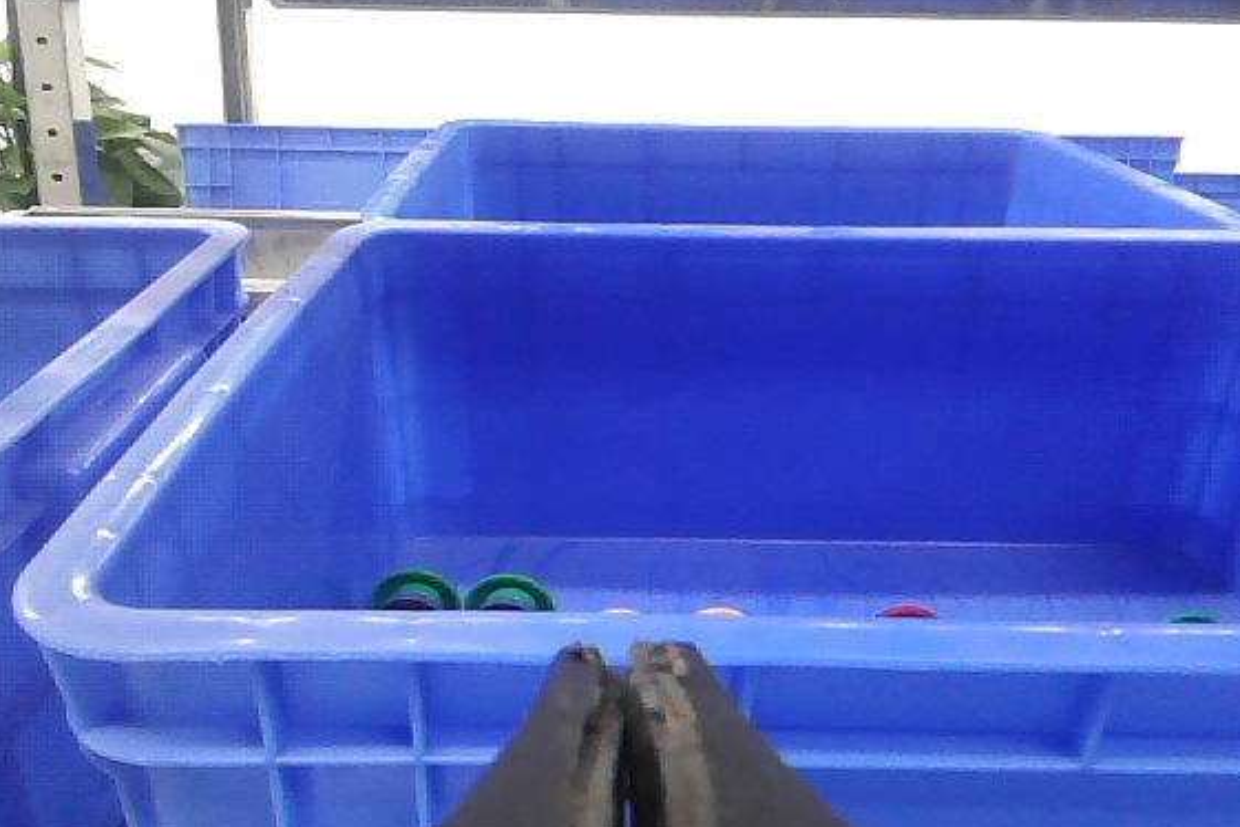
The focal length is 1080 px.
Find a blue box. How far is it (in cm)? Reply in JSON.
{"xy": [478, 171], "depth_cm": 78.6}
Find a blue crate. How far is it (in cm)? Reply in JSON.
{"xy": [1044, 436], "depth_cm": 52.3}
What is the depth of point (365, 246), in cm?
46.6
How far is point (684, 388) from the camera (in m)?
0.51
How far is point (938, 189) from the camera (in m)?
0.79
